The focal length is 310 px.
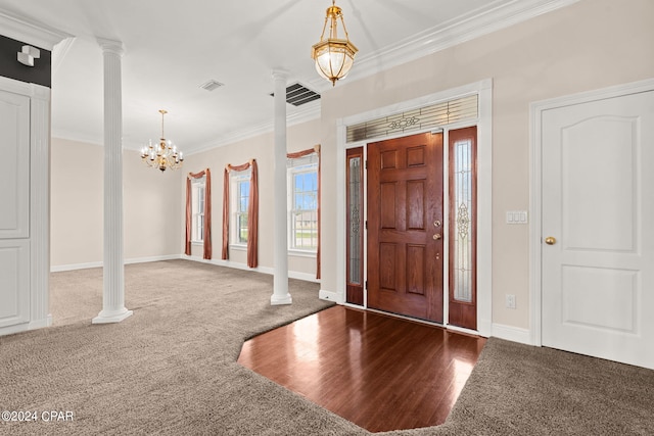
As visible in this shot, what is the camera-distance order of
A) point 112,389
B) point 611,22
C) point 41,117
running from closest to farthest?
point 112,389, point 611,22, point 41,117

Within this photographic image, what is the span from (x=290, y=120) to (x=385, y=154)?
286cm

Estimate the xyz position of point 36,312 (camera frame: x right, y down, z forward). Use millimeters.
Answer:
(-2992, 978, 3174)

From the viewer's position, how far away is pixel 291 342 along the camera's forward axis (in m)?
2.91

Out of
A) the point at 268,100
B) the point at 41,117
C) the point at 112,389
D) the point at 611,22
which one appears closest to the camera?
the point at 112,389

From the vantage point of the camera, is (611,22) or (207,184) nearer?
(611,22)

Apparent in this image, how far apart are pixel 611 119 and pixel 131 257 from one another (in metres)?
9.09

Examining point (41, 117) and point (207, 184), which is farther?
point (207, 184)

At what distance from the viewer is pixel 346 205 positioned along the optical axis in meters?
4.12

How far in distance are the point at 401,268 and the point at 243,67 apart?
3236 mm

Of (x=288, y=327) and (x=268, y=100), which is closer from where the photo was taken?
(x=288, y=327)

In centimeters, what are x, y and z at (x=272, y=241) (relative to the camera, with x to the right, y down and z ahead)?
(-113, 48, 635)

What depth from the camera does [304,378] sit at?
2.26 m

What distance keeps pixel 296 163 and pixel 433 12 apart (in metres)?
3.66

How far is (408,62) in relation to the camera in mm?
3564

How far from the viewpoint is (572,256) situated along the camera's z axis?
8.64 feet

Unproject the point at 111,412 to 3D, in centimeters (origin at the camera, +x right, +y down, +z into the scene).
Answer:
(-127, 115, 182)

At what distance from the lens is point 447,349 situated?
274 centimetres

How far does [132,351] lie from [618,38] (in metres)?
4.74

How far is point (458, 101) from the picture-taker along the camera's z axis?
3209 mm

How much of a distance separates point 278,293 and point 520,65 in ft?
12.0

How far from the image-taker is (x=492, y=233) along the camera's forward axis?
298 centimetres

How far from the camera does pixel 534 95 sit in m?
2.77
